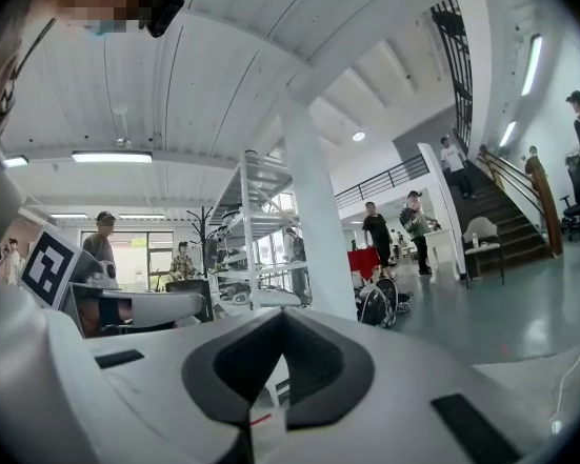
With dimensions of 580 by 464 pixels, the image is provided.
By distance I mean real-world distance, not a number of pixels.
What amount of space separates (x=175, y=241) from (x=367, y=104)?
7.662m

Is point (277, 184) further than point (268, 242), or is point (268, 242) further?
point (268, 242)

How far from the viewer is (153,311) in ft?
0.351

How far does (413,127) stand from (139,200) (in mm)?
8088

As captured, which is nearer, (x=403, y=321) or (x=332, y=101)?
(x=403, y=321)

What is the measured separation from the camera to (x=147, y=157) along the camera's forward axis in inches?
54.36

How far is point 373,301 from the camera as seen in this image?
1.069 m

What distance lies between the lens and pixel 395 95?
3.674 m

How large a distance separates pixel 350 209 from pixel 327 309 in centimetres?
592.0

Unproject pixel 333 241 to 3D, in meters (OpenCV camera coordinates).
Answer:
(0.303, 0.068, 1.098)

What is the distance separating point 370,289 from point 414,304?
26.09 inches

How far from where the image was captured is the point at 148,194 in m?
2.631

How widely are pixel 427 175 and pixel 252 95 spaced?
17.715 ft

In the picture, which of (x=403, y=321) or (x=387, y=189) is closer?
(x=403, y=321)

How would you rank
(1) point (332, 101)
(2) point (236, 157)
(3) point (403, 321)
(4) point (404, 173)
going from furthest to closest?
(4) point (404, 173) > (1) point (332, 101) > (2) point (236, 157) > (3) point (403, 321)

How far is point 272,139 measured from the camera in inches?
69.46

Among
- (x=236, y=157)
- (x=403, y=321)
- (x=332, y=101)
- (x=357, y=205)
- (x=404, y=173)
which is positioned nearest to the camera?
(x=403, y=321)

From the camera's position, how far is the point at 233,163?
228.1cm

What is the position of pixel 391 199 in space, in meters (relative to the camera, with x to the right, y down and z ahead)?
(3.495, -1.104, 4.920)

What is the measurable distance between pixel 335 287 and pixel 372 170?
228.52 inches

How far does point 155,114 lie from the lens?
3.769 ft

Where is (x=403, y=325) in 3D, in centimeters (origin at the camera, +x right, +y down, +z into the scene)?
(94.2, 78.1, 105.8)

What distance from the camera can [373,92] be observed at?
11.923 feet
